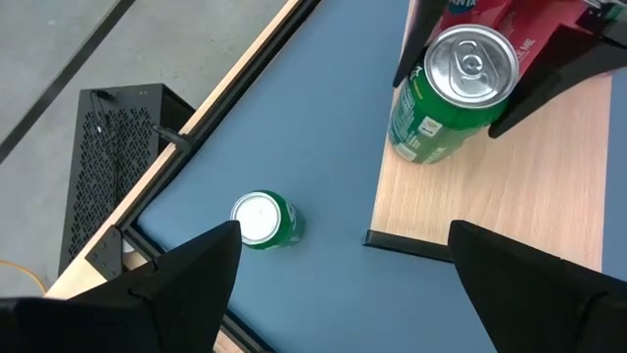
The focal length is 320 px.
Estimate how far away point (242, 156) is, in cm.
49.1
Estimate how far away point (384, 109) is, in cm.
47.5
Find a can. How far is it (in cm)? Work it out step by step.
Position in the image: (270, 220)
Endpoints: (253, 191), (281, 246)
Size in pixels = √((281 - 253)² + (246 - 191)²) = 62 px
Actual size ≈ 6.9 cm
Depth = focal length · actual size / size in pixels = 320 · 6.9 / 62 = 35.6 cm
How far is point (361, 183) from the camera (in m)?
0.460
